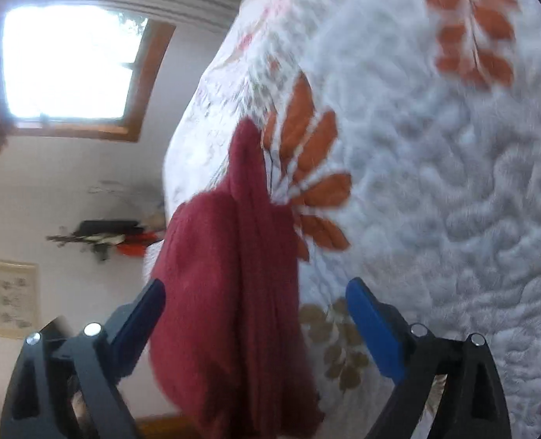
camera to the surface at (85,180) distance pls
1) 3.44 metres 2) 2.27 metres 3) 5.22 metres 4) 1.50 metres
2
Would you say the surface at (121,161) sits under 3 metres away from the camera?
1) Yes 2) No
1
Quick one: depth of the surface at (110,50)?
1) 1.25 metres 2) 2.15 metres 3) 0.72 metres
1
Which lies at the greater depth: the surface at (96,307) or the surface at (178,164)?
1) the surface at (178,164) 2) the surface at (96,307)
2
